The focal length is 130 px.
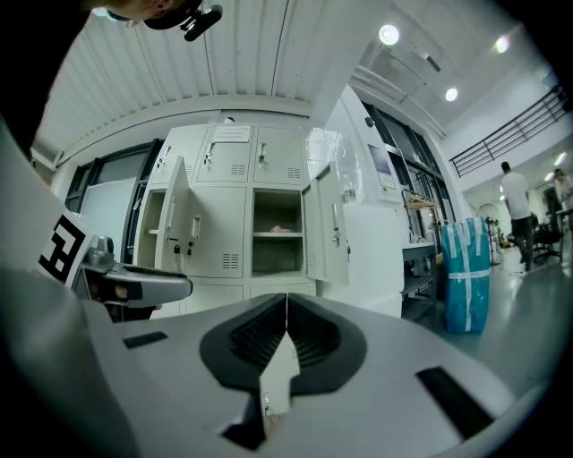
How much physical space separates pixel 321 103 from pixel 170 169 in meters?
1.58

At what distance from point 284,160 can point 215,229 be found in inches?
19.47

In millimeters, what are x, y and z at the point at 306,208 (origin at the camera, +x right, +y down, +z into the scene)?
(96, -86, 631)

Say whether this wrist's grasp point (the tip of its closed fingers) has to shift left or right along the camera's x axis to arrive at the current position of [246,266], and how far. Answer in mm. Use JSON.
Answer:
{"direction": "left", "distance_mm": 159}

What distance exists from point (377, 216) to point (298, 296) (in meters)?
0.72

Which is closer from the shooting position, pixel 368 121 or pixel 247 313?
pixel 247 313

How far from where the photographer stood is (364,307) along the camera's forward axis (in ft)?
1.71

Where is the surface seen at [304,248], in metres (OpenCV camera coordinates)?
(0.083, 0.095, 0.601)

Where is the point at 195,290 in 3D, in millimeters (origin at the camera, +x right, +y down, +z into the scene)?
(-381, 266, 476)

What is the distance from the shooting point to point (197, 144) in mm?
619

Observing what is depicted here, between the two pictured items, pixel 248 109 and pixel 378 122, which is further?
pixel 378 122

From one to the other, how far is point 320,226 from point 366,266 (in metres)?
0.31

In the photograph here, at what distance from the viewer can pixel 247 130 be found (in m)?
0.69

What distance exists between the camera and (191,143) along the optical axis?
61.4 centimetres

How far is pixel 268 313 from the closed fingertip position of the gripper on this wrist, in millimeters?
26

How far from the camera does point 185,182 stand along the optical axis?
0.47 metres

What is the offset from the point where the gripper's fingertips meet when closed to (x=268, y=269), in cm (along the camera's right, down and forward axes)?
(-11.5, 23.4, 77.5)

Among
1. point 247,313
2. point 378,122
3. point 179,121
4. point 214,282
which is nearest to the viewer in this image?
point 247,313

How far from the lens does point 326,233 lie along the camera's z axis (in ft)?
1.56

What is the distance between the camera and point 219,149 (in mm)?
636

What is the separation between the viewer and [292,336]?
9.5cm

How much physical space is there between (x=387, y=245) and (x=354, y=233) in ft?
0.75

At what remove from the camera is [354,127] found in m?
1.56

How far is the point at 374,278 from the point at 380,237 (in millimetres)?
210

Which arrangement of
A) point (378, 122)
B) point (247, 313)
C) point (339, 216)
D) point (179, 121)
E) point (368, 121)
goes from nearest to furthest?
point (247, 313) < point (339, 216) < point (179, 121) < point (368, 121) < point (378, 122)

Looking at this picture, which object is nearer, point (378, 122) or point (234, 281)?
point (234, 281)

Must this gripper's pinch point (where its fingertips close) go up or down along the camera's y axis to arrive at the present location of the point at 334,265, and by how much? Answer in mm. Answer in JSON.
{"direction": "down", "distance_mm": 72}
